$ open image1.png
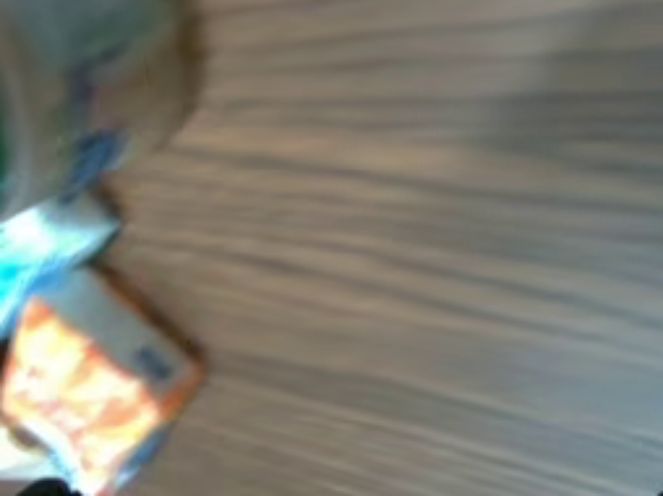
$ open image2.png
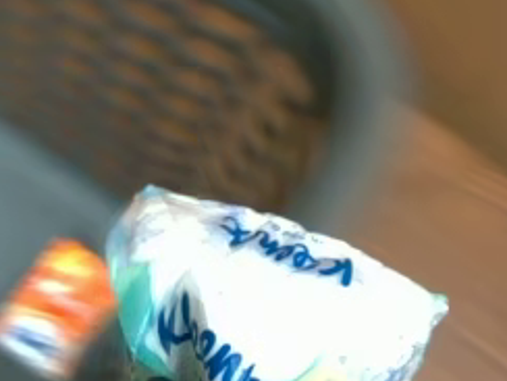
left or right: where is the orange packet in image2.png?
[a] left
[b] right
[a]
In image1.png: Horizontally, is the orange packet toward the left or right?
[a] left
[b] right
[a]
